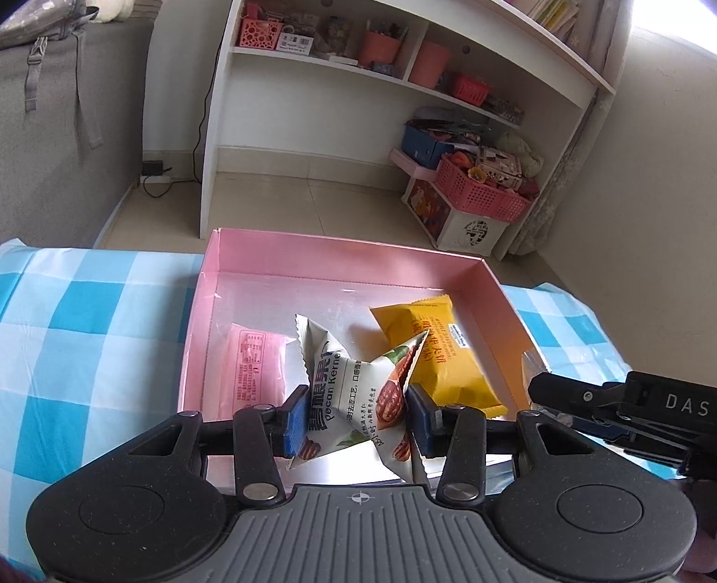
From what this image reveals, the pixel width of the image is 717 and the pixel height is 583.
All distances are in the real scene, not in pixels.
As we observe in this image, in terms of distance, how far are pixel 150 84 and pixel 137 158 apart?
0.749 ft

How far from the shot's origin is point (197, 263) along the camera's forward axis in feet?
0.908

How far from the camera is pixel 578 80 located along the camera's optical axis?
0.686m

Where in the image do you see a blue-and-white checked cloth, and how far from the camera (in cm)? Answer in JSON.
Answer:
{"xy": [86, 323], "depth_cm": 19.4}

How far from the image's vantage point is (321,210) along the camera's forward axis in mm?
1047

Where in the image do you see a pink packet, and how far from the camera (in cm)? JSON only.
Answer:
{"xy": [254, 364], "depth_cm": 19.3}

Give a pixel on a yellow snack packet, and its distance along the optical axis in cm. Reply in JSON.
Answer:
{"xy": [446, 359], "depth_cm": 20.9}

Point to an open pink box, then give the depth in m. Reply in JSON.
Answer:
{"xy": [348, 256], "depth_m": 0.292}

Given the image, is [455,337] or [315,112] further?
[315,112]

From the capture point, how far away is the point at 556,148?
2.898 feet

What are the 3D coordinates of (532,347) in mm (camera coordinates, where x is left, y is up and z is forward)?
(-141, -44, 249)

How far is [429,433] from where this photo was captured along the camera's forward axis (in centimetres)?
9.7

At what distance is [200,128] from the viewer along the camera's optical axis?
0.893 meters

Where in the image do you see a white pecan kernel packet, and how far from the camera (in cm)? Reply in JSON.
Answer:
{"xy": [361, 396], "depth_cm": 12.3}

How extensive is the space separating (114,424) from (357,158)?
119.2cm

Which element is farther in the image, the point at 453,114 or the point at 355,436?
the point at 453,114

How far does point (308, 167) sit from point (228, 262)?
3.206 ft

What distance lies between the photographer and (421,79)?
33.88 inches

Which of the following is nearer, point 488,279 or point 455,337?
point 455,337

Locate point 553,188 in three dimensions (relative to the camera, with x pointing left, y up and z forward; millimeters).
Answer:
(-620, 338, 937)

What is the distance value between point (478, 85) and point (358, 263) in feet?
3.092

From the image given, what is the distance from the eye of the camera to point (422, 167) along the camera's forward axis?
1051mm
